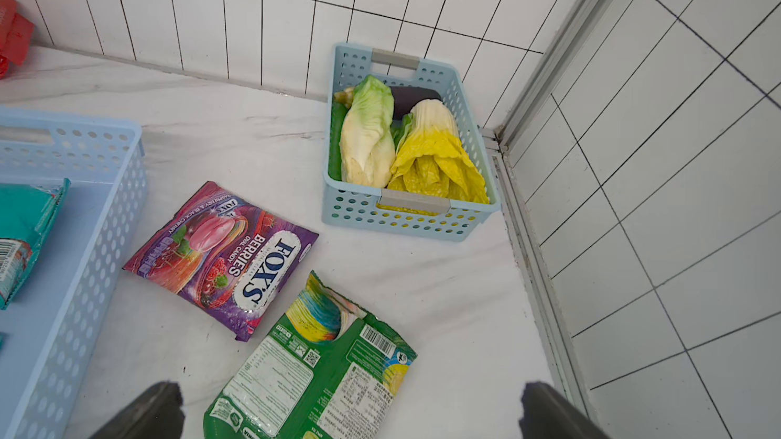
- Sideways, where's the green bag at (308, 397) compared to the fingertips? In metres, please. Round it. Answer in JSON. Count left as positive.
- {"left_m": 0.04}
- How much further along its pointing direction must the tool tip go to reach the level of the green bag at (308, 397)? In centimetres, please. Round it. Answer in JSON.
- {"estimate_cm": 14}
